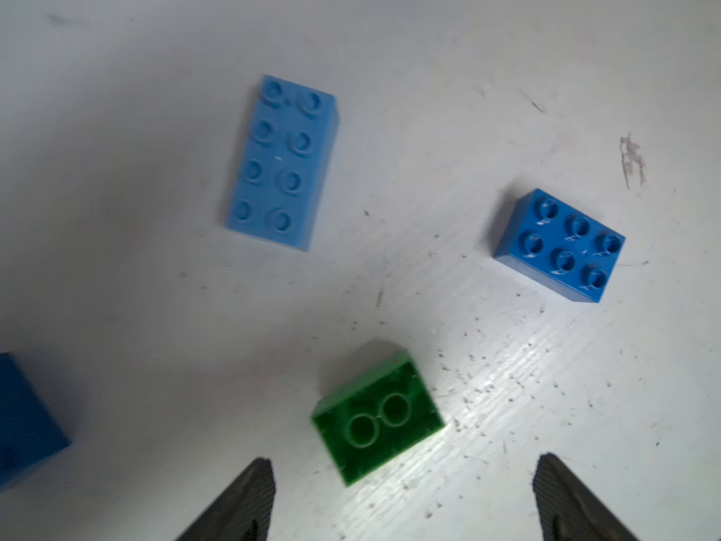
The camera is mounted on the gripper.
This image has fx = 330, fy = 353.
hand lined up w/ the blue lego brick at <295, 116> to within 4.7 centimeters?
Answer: no
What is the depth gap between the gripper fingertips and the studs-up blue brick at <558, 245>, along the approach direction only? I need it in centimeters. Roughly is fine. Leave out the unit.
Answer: 8
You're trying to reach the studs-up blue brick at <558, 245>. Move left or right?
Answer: right
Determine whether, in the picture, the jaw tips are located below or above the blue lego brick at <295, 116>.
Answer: below
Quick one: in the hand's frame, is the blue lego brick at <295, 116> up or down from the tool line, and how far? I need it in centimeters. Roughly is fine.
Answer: 9 up
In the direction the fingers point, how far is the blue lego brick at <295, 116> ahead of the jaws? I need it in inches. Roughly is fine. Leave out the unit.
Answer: 4
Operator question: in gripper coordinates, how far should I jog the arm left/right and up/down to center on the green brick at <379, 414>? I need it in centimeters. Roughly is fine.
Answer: 1 left and 2 down
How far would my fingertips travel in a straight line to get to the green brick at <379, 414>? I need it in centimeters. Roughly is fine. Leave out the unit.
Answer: 4
